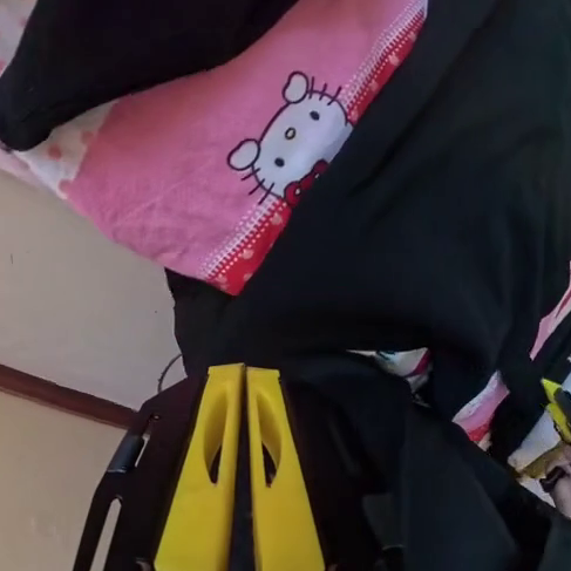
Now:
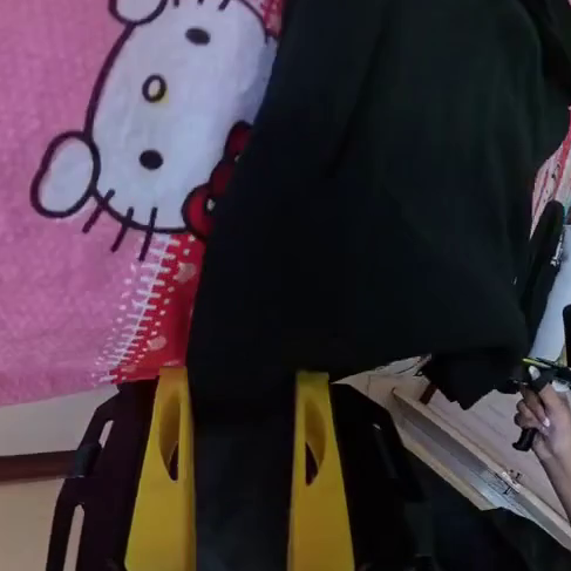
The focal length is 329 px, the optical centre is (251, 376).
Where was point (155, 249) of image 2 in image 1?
[267, 201]
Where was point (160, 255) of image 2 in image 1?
[268, 204]
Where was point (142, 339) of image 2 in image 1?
[242, 246]
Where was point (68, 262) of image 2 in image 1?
[229, 190]
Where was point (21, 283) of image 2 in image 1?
[205, 189]
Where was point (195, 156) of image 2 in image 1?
[298, 168]
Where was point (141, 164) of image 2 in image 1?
[274, 162]
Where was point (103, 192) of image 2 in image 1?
[255, 168]
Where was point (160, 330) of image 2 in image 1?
[253, 245]
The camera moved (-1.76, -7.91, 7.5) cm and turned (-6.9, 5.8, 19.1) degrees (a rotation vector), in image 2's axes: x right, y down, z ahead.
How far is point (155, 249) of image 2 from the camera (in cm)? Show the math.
Match in image 1: (267, 201)
Lens distortion: too large to triangulate
Depth ≈ 8.2 cm
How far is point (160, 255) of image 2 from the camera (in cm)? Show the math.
Match in image 1: (268, 204)
Lens distortion: too large to triangulate
Depth ≈ 8.3 cm
